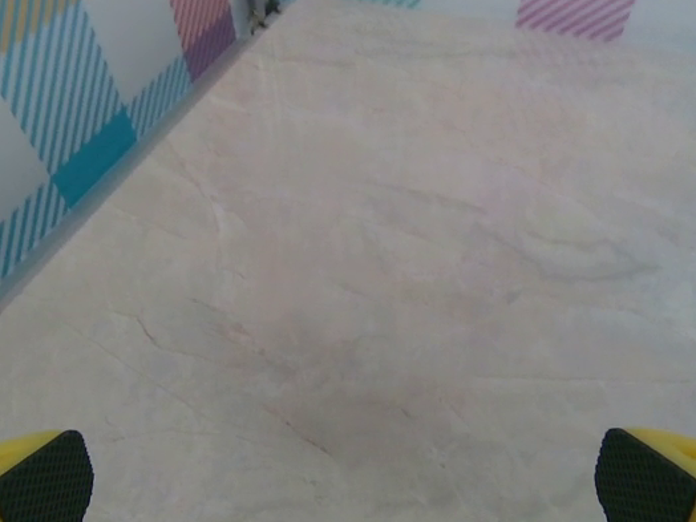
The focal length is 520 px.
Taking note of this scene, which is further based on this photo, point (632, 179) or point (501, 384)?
point (632, 179)

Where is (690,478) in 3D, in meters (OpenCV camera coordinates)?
(0.046, 0.029, 0.071)

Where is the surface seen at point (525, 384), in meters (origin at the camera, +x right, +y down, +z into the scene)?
(0.084, 0.059, 0.249)

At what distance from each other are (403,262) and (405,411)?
0.088m

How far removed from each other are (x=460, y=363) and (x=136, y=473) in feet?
0.517

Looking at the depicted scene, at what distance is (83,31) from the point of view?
1.167 feet

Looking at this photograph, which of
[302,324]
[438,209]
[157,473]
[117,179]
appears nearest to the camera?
[157,473]

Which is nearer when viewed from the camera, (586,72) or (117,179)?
(117,179)

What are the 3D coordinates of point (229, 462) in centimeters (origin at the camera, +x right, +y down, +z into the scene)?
(-5.3, 8.9, 22.9)

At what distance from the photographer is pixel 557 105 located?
0.383 metres

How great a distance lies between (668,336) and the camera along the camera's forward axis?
263 millimetres

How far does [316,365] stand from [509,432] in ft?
0.309

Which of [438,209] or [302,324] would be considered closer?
[302,324]

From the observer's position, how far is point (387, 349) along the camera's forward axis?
26.2 centimetres

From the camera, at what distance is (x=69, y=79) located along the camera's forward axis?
1.167 feet

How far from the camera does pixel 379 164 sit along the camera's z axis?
347mm

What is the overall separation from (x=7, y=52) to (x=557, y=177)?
348 mm

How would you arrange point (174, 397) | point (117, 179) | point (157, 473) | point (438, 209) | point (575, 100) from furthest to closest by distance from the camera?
point (575, 100), point (117, 179), point (438, 209), point (174, 397), point (157, 473)

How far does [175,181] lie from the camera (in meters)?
0.341

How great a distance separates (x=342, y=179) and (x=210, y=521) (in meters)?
0.210

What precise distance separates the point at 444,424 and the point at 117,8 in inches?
14.38

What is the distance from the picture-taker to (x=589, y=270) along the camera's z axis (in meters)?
0.290

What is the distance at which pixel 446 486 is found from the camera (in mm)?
221
